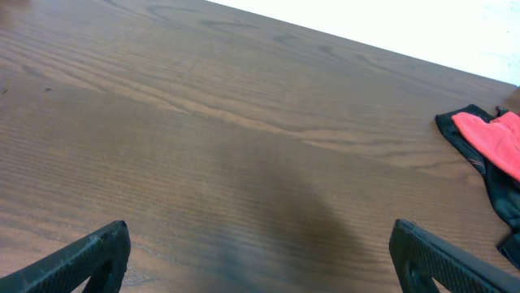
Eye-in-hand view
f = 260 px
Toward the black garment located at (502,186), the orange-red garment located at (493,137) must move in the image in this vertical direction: down.
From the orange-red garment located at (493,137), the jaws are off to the left as seen in the photo.
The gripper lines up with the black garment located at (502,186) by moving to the right.
